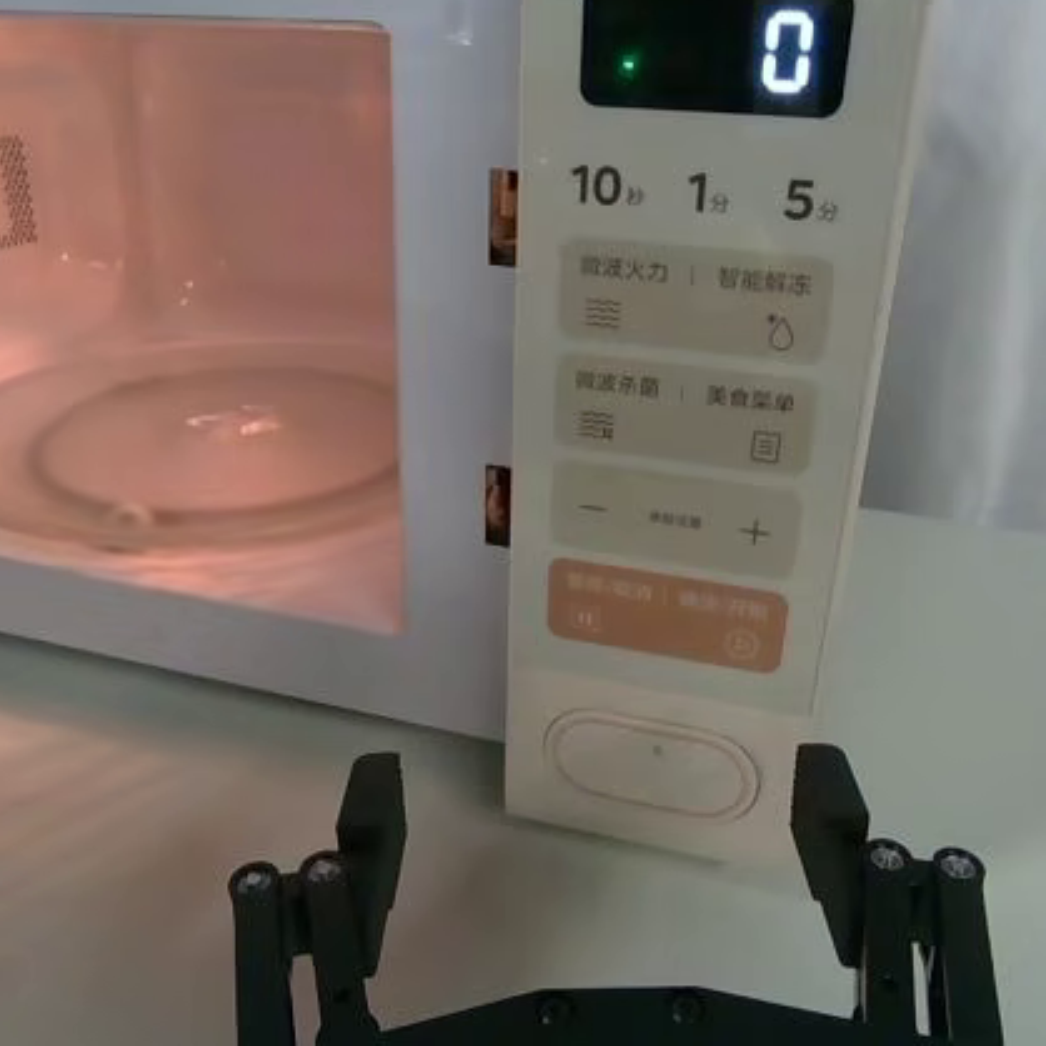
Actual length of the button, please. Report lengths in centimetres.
about 5.7 cm
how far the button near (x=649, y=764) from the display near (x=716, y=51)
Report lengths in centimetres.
about 17.6 cm
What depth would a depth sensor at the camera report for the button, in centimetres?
about 26.2 cm
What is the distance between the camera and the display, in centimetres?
about 19.5 cm
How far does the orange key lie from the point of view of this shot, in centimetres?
about 24.4 cm
